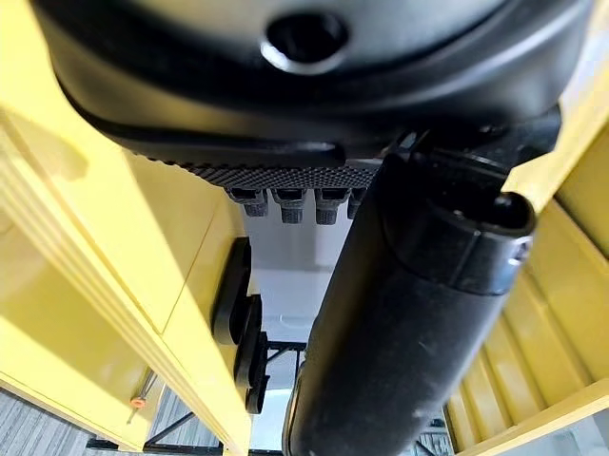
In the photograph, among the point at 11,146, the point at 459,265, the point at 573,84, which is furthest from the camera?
the point at 573,84

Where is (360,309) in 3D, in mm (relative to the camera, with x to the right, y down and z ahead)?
(11, 19, 77)

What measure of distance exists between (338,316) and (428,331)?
2.4cm

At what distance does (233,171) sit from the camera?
8.3 cm

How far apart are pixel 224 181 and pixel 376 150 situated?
52 millimetres

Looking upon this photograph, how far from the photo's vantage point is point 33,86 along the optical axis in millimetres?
83

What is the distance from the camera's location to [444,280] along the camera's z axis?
6.6 cm

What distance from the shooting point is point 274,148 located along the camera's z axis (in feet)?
0.21

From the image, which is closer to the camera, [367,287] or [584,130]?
[367,287]

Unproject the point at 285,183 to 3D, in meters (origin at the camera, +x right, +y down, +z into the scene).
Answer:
(-0.011, -0.019, 0.097)

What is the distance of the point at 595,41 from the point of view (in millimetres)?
124

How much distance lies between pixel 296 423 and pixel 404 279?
0.07 metres

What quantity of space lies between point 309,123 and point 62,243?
9.7 centimetres

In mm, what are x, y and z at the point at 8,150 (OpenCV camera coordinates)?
(-97, -28, 89)

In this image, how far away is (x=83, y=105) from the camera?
7.4 centimetres

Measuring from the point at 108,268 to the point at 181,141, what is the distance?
0.235 feet

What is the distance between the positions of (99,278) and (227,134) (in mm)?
90

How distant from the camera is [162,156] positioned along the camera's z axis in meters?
0.08

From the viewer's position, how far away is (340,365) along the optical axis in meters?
0.09

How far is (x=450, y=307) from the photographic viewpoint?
72 millimetres

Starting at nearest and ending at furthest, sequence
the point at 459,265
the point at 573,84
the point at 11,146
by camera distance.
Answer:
the point at 459,265 → the point at 11,146 → the point at 573,84

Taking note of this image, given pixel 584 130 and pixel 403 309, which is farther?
pixel 584 130

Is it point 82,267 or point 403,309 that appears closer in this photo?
point 403,309
